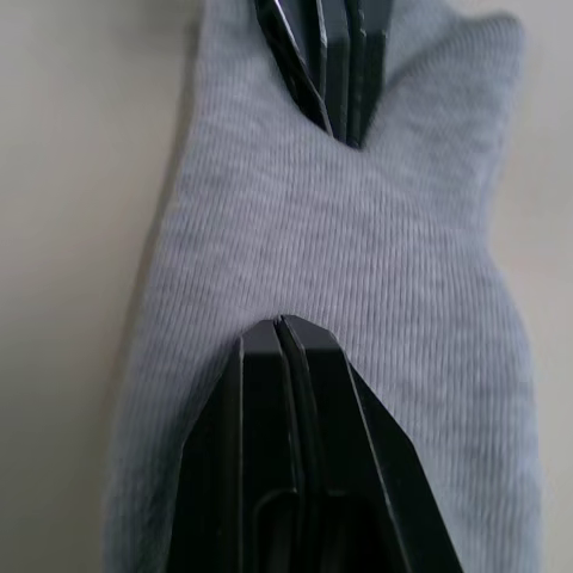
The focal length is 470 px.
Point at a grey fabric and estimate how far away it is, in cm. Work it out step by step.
Location: (364, 244)
Edges: (148, 286), (504, 285)
Apparent size = √((504 − 148)² + (286 − 285)²) = 356 px
True size ≈ 7.5 cm
Distance = focal length × true size / apparent size = 470 × 7.5 / 356 = 9.9 cm
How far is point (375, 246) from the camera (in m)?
0.10
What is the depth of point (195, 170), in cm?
10.3
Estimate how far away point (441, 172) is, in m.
0.11
